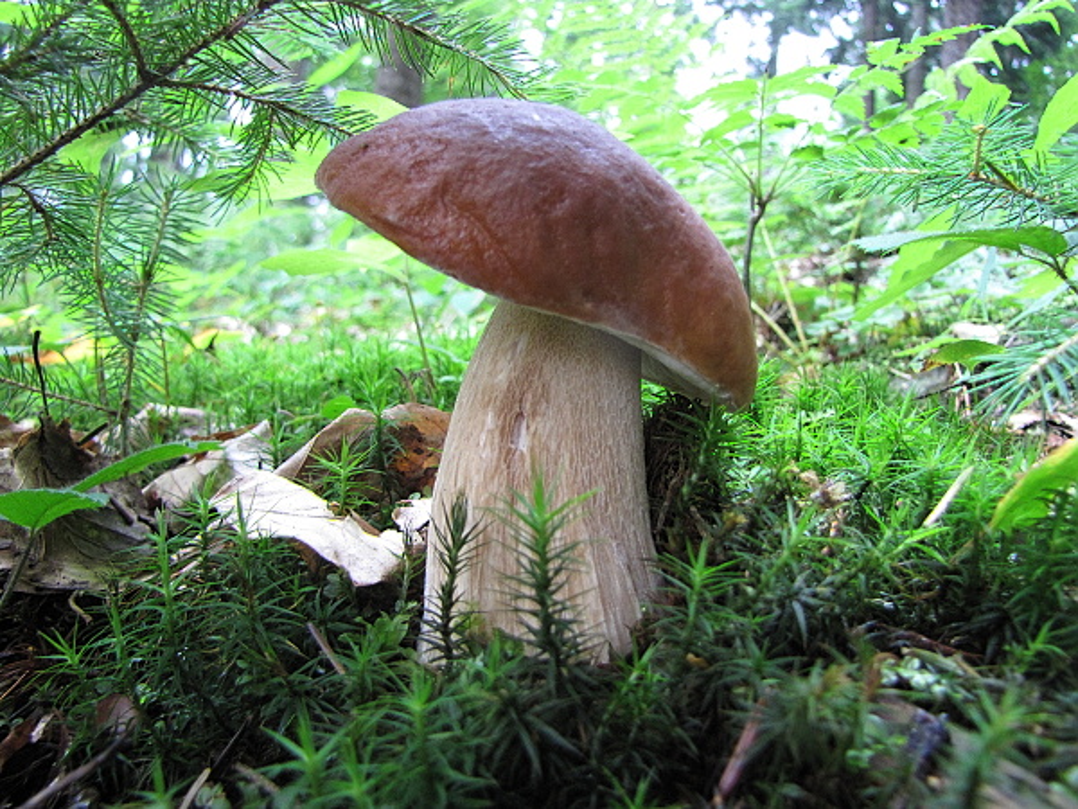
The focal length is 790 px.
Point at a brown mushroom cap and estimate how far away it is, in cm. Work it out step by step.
Location: (554, 229)
Opposite edges: (367, 132), (751, 333)
Size in pixels = sqrt((751 - 367)**2 + (333 - 132)**2) = 433 px
Actual size ~ 10.3 cm
Depth = focal length * actual size / size in pixels = 790 * 10.3 / 433 = 18.8 cm
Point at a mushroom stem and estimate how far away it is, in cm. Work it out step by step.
Location: (574, 452)
Opposite edges: (534, 311), (599, 660)
Size in pixels = sqrt((599 - 534)**2 + (660 - 311)**2) = 355 px
Actual size ~ 9.8 cm
Depth = focal length * actual size / size in pixels = 790 * 9.8 / 355 = 21.8 cm
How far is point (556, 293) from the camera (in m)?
0.18
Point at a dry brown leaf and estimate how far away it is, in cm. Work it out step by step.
Location: (309, 525)
Opposite edges: (225, 486), (397, 565)
Size in pixels = sqrt((397 - 225)**2 + (565 - 486)**2) = 189 px
Actual size ~ 5.8 cm
Depth = focal length * actual size / size in pixels = 790 * 5.8 / 189 = 24.2 cm
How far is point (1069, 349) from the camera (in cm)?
19.1
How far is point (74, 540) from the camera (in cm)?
24.7
